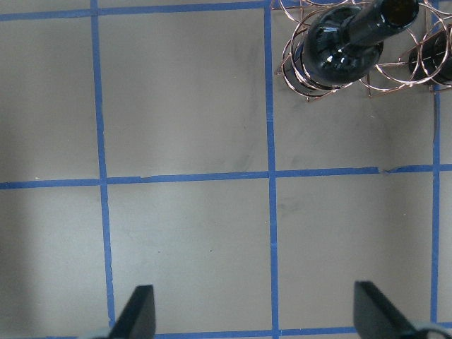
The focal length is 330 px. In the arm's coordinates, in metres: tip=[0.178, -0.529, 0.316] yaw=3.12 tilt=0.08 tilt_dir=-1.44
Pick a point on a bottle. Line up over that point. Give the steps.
Bottle: at (341, 47)
Going straight down, the gripper lands at: (239, 206)
Offset right in the picture ≈ 0.086 m
Offset up in the picture ≈ 0.161 m
Picture right, in the arm's axes = (cos(yaw), sin(yaw)) = (cos(3.12), sin(3.12)) = (-1.000, 0.022)
Picture up, in the arm's axes = (-sin(yaw), cos(yaw)) = (-0.022, -1.000)
Move = offset right · picture right + offset up · picture up = 0.086 · (-1.000, 0.022) + 0.161 · (-0.022, -1.000) = (-0.090, -0.159) m
Goal = tip + move = (0.178, -0.529) + (-0.090, -0.159) = (0.088, -0.688) m
Length of the move = √((-0.090)² + (-0.159)²) = 0.183 m
Lined up before moving (within 0.02 m)? 0.183 ≥ 0.02, so no
